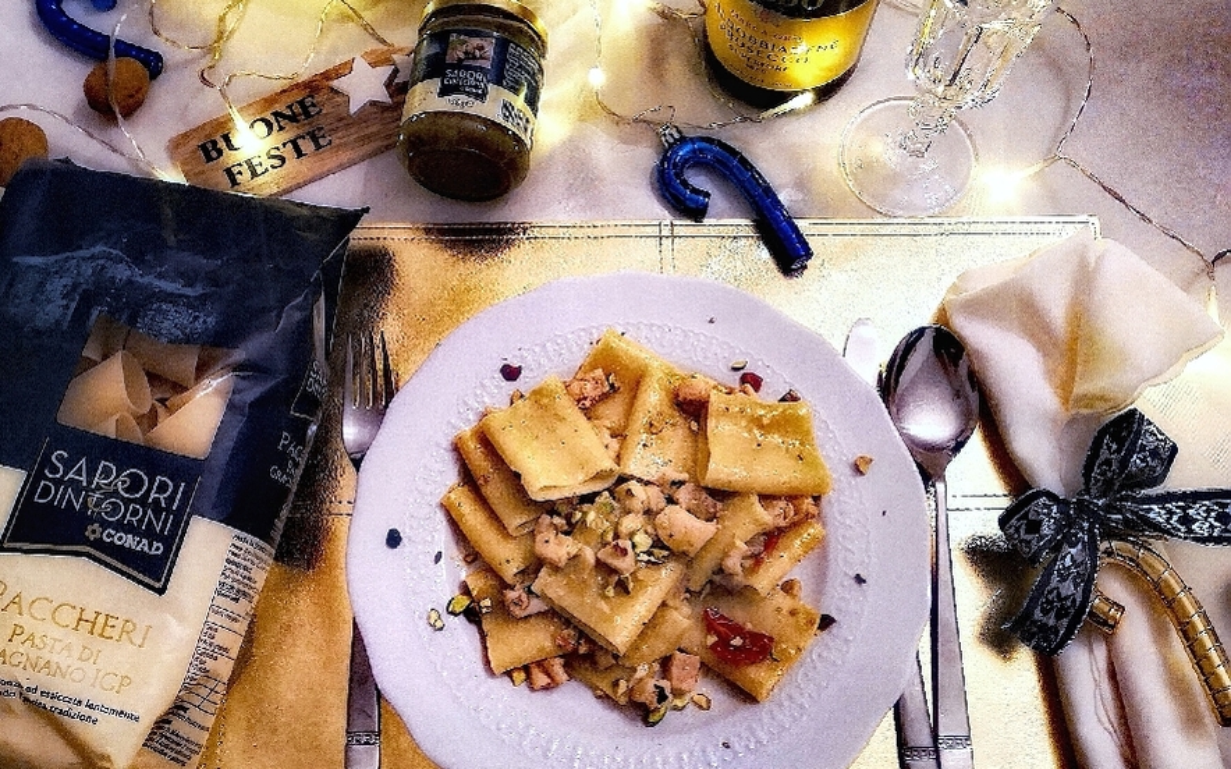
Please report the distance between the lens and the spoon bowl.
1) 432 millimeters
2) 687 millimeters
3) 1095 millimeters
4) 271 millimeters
2
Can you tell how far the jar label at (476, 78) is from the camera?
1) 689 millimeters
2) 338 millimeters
1
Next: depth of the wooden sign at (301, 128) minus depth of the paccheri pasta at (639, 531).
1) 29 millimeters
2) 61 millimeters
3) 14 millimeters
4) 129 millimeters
4
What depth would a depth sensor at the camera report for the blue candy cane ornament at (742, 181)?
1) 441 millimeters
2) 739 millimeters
2
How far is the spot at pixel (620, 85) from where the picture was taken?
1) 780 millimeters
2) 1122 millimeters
1
